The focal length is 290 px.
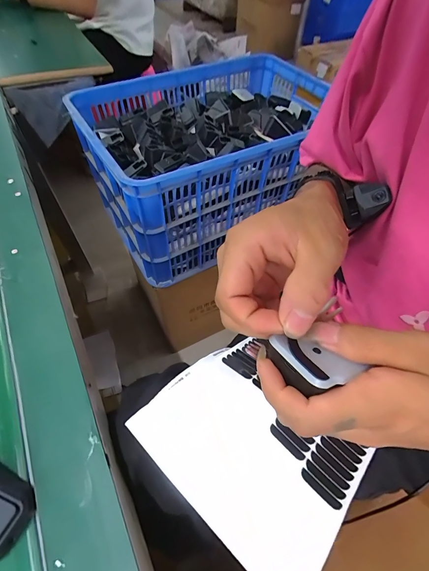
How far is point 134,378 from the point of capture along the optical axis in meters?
0.968

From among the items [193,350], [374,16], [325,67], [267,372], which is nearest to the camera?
[267,372]

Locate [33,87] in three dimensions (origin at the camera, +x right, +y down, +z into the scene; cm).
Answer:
(-42.0, -46.1, 67.7)

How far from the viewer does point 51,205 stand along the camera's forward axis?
890mm

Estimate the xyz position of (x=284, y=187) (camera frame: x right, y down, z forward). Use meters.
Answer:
(0.168, -0.235, 0.696)

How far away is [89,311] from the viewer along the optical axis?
3.637 feet

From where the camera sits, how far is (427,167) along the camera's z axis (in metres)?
0.240

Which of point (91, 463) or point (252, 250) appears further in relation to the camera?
point (91, 463)

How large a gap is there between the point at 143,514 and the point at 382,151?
0.670 meters

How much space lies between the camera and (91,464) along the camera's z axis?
222mm

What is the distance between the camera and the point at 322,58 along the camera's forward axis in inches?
79.30

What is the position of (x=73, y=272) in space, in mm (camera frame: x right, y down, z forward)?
(-540, -50, 1112)

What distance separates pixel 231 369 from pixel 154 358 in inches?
30.44

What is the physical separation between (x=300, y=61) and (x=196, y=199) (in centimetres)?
209.5

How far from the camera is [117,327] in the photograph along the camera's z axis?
113.7cm

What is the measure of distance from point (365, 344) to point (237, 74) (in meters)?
0.887

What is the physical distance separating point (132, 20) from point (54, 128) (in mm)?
775

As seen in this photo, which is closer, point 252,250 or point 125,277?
point 252,250

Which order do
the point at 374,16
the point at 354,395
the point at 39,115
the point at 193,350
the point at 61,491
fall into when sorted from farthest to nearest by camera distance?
the point at 193,350 > the point at 39,115 > the point at 374,16 > the point at 61,491 > the point at 354,395

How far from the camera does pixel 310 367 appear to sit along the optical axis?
0.157 meters

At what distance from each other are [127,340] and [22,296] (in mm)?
859

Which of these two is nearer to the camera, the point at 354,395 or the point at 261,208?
the point at 354,395

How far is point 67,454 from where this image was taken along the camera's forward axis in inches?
8.69
